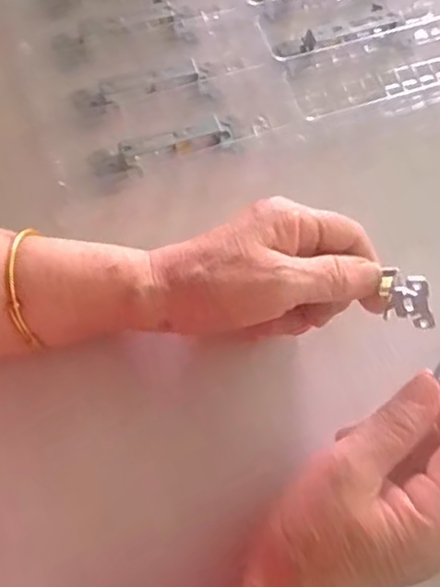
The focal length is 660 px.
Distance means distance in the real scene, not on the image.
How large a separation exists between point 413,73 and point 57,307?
32.3cm

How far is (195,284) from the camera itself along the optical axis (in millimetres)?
345

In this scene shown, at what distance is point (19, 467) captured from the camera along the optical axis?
0.40m

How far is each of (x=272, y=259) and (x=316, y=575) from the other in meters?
0.15

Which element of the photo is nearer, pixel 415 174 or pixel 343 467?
pixel 343 467

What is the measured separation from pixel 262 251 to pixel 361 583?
0.16 m

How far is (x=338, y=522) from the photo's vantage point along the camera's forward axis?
317 mm

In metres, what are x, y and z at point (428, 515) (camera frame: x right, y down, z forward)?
(0.095, 0.099, 0.316)

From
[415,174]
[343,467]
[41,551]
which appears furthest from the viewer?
[415,174]

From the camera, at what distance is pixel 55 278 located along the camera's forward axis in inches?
14.02

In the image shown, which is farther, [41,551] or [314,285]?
[41,551]

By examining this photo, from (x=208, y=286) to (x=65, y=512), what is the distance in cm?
15.7

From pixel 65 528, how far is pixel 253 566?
0.12 metres

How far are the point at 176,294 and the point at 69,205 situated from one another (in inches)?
5.47

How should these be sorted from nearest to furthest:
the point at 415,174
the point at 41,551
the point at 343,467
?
the point at 343,467 < the point at 41,551 < the point at 415,174

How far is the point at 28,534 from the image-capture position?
1.283 feet

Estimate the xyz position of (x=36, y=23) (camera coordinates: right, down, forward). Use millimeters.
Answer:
(-139, -204, 477)

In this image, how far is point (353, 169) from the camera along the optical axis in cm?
45.4

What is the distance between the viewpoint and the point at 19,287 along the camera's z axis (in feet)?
1.16

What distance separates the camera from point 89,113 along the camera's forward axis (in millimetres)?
454

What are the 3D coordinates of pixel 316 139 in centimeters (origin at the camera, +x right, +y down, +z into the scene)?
(6.8, -10.9, 45.4)

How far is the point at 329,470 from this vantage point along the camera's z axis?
12.76 inches
